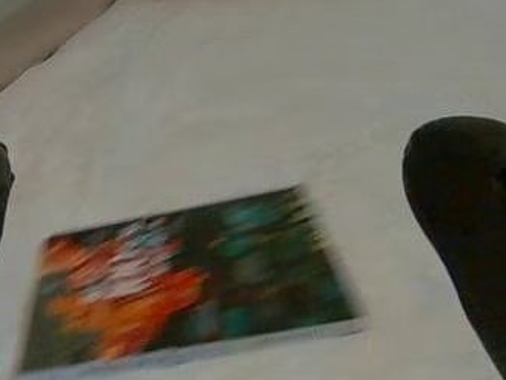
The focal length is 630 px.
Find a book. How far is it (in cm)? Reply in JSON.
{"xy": [188, 279], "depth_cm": 41.0}
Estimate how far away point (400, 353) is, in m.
0.335
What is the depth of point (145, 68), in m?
0.833
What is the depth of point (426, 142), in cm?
9.6
